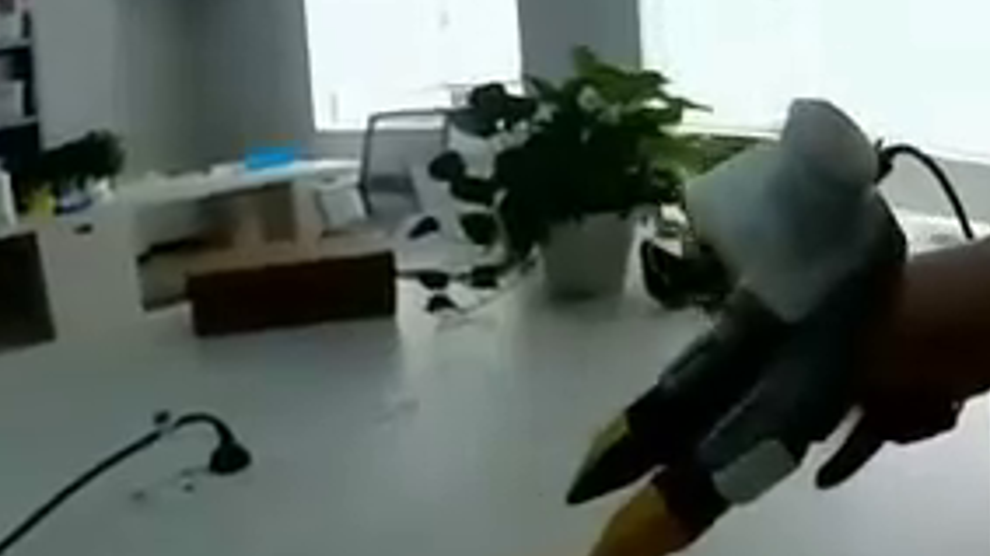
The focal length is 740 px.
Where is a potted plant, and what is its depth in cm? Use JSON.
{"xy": [585, 152], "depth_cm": 102.3}
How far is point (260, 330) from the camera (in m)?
1.06
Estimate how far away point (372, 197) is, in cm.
338.1
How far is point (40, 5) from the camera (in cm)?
506.2
